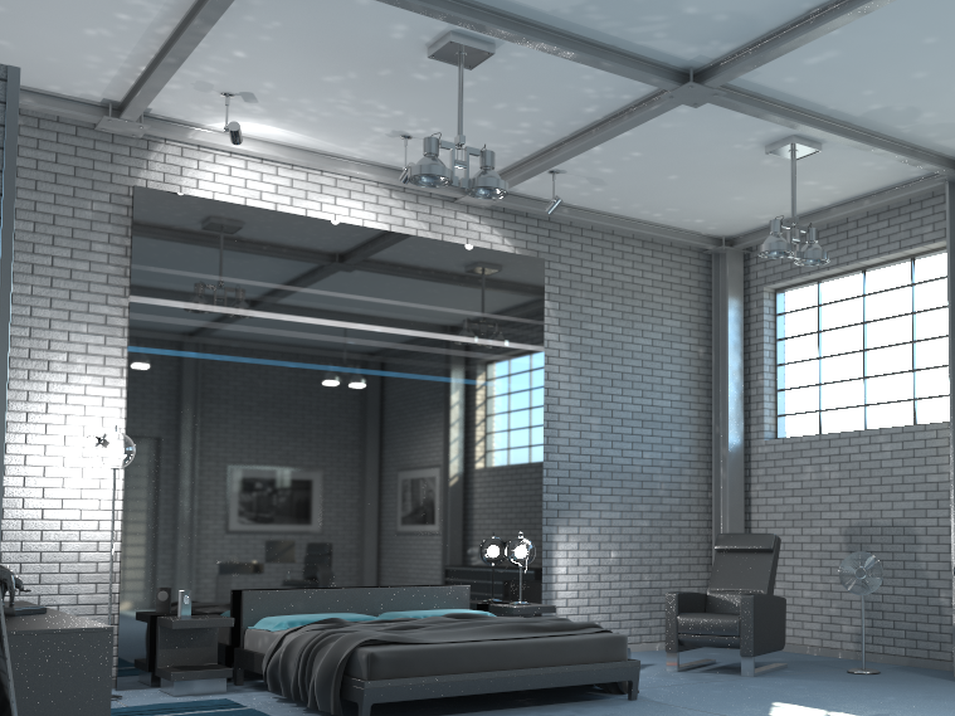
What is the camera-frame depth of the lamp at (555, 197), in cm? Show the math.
Edge pixels: (557, 168), (549, 217)
Actual size across the view ≈ 39.8 cm
Apparent size = √((557 - 549)² + (217 - 168)²) = 50 px
Focal length ≈ 1120 px
Distance = focal length × actual size / apparent size = 1120 × 39.8 / 50 = 891.5 cm
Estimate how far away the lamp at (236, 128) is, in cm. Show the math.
Edge pixels: (228, 92), (234, 145)
Actual size across the view ≈ 36.4 cm
Apparent size = √((234 - 228)² + (145 - 92)²) = 53 px
Distance = focal length × actual size / apparent size = 1120 × 36.4 / 53 = 769.2 cm
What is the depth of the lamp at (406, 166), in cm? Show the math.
Edge pixels: (405, 133), (405, 184)
Actual size across the view ≈ 37.6 cm
Apparent size = 184 - 133 = 51 px
Distance = focal length × actual size / apparent size = 1120 × 37.6 / 51 = 825.7 cm
